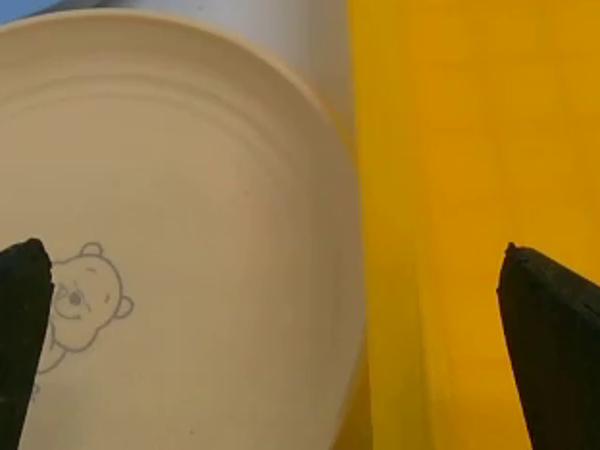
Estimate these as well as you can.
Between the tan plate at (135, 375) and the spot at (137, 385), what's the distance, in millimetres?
About 3 millimetres.
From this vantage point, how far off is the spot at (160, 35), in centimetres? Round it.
About 27 centimetres.
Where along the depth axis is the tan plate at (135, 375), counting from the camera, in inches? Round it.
About 9 inches.
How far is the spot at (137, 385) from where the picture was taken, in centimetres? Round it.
About 23 centimetres.
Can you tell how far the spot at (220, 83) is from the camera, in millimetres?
About 267 millimetres.
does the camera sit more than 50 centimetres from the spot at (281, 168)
Nope.
